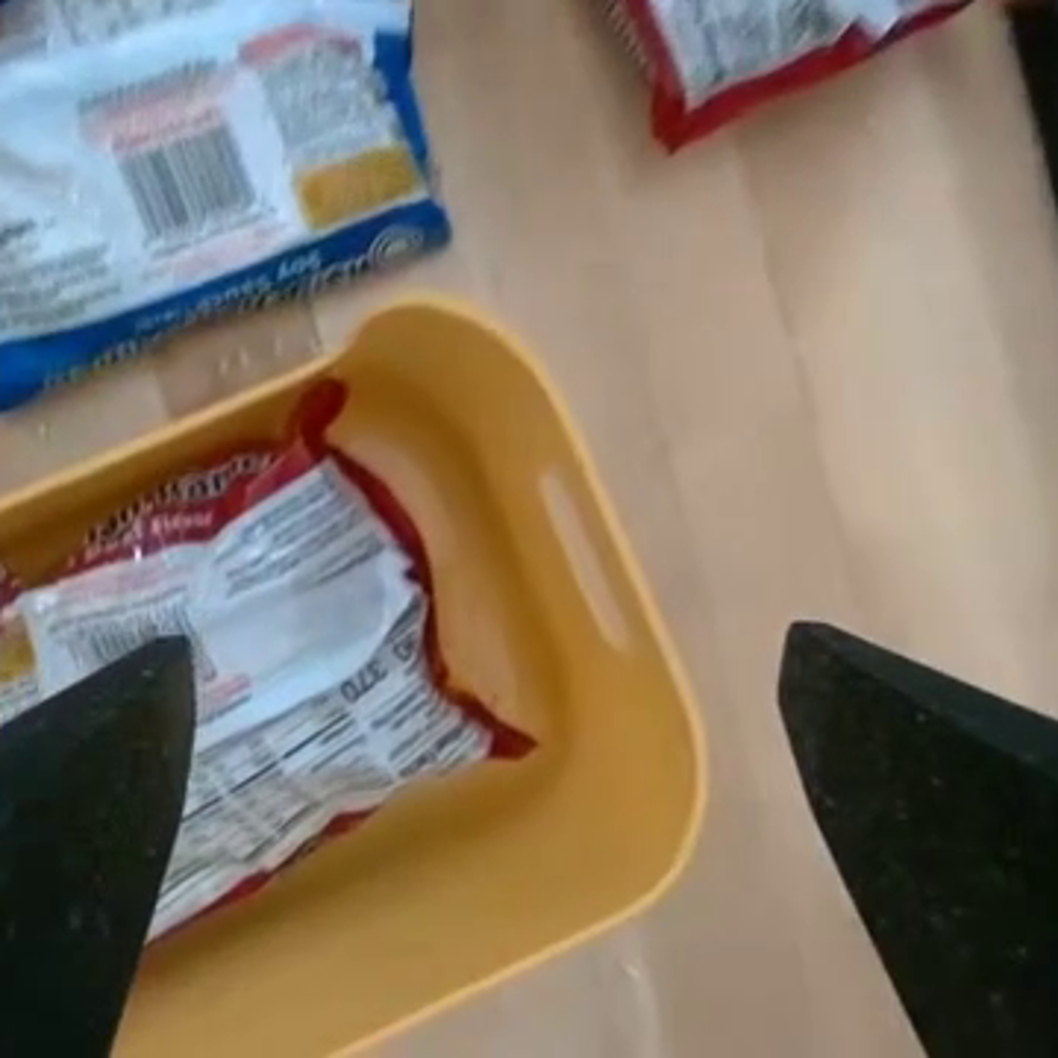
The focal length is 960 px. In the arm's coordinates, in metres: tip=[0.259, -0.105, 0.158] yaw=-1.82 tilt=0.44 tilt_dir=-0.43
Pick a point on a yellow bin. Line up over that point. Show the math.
Yellow bin: at (518, 853)
Going straight down, the gripper lands at: (386, 636)
Error right in the picture ≈ 0.035 m
Error up in the picture ≈ -0.057 m
Picture right, in the arm's axes = (cos(yaw), sin(yaw)) = (cos(-1.82), sin(-1.82)) = (-0.247, -0.969)
Picture up, in the arm's axes = (-sin(yaw), cos(yaw)) = (0.969, -0.247)
Move = error right * picture right + error up * picture up = 0.035 * (-0.247, -0.969) + (-0.057) * (0.969, -0.247) = (-0.064, -0.020) m
Goal = tip + move = (0.259, -0.105) + (-0.064, -0.020) = (0.195, -0.125) m
Length of the move = sqrt((-0.064)^2 + (-0.020)^2) = 0.067 m
Lined up already (within 0.02 m)? 0.067 >= 0.02, so no
